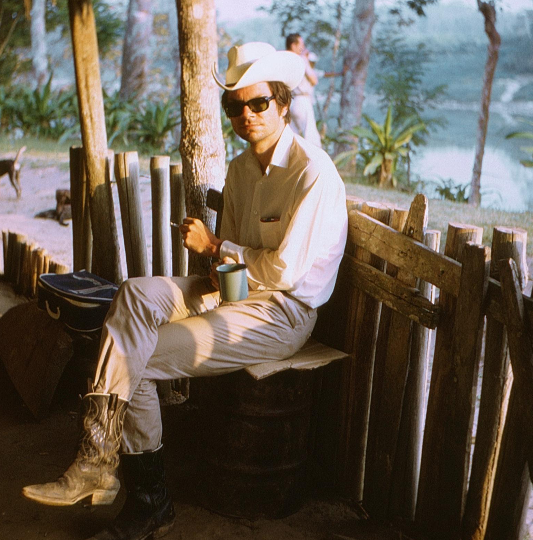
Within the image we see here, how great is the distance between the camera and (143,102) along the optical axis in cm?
1875

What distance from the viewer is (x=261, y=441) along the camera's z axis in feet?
9.64

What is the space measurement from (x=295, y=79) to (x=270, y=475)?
1663 millimetres

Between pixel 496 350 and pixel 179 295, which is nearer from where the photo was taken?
pixel 496 350

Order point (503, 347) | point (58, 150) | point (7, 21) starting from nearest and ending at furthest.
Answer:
point (503, 347)
point (58, 150)
point (7, 21)

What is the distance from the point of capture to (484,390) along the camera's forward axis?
2613 mm

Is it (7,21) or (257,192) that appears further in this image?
(7,21)

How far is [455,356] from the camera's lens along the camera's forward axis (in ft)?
8.61

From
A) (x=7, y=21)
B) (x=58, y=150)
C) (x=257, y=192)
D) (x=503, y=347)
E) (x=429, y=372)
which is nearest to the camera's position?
(x=503, y=347)

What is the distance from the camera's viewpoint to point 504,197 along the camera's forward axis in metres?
20.7

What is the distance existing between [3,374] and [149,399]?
1.98 m

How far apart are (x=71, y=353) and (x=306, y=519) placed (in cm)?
163

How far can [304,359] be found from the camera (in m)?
2.95

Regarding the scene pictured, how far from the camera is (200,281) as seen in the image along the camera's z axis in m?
3.21

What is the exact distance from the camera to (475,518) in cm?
268

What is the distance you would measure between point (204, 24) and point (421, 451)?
7.62 feet

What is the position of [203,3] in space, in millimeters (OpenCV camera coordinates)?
(-319, -1342, 3655)

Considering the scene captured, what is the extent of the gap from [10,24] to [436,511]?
2294cm

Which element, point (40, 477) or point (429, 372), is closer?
point (40, 477)

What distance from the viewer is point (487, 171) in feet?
85.2

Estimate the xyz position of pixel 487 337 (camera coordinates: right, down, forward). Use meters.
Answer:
(0.78, 0.24, 2.56)

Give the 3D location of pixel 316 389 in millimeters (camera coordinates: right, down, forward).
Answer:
(224, 541, 3233)

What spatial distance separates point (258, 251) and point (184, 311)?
448 millimetres
